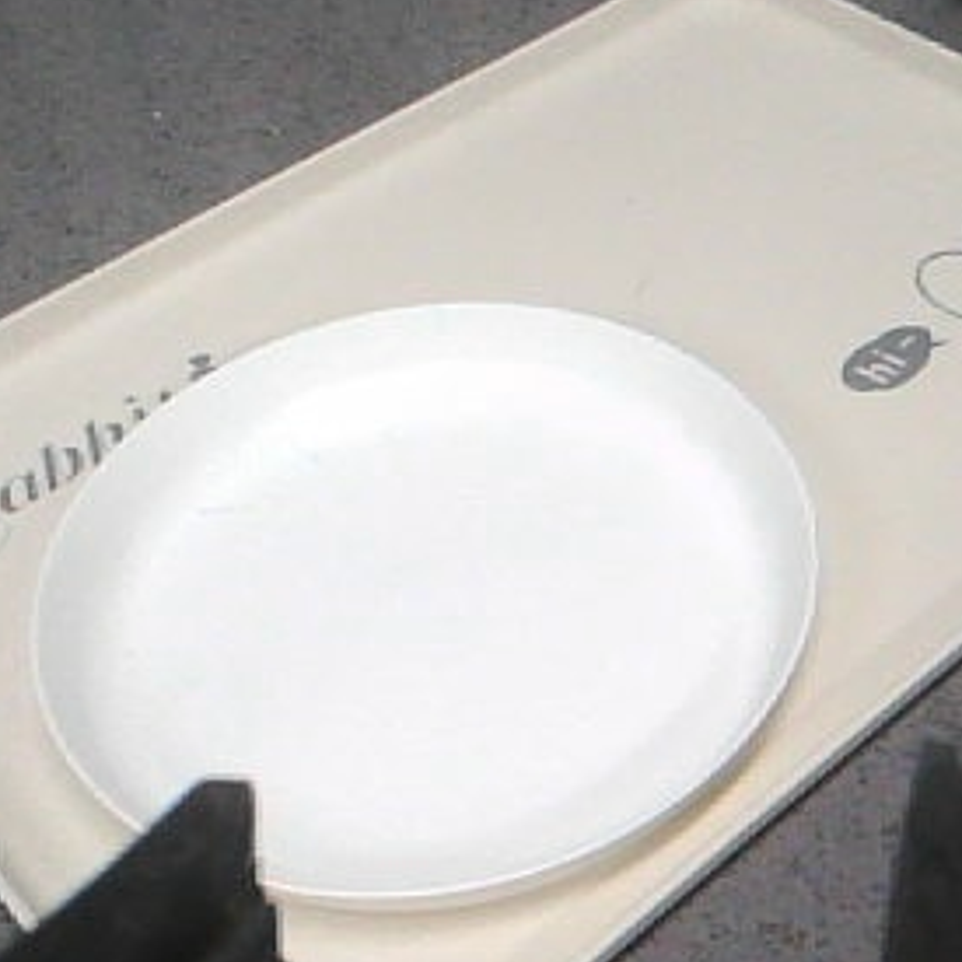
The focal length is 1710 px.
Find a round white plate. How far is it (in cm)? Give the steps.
Position in the image: (453, 571)
Edges: (36, 605), (813, 605)
Span in pixels = 813 − 36 = 777 px
Real span ≈ 18.0 cm
Distance = focal length × real span / span in pixels = 1710 × 18.0 / 777 = 39.6 cm
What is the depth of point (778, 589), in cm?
39.8
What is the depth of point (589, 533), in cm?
42.4
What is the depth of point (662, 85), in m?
0.566
